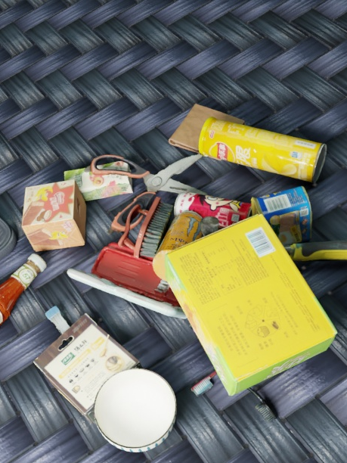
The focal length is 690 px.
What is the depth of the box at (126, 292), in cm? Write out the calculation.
Edge pixels: (67, 271), (185, 316)
Real span across the view ≈ 20.5 cm
Span in the image = sqrt((185 - 67)^2 + (316 - 271)^2) = 126 px
Distance = focal length * real span / span in the image = 690 * 20.5 / 126 = 112.3 cm
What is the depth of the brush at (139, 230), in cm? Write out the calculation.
Edge pixels: (157, 196), (132, 254)
Real span across the view ≈ 10.5 cm
Span in the image = sqrt((157 - 132)^2 + (254 - 196)^2) = 63 px
Distance = focal length * real span / span in the image = 690 * 10.5 / 63 = 115.0 cm
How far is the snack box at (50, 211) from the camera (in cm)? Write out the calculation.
Edge pixels: (54, 182), (54, 249)
Real span across the view ≈ 12.0 cm
Span in the image = 249 - 182 = 67 px
Distance = focal length * real span / span in the image = 690 * 12.0 / 67 = 123.6 cm
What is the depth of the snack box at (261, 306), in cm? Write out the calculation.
Edge pixels: (211, 233), (285, 371)
Real span across the view ≈ 21.6 cm
Span in the image = sqrt((285 - 211)^2 + (371 - 233)^2) = 157 px
Distance = focal length * real span / span in the image = 690 * 21.6 / 157 = 94.9 cm
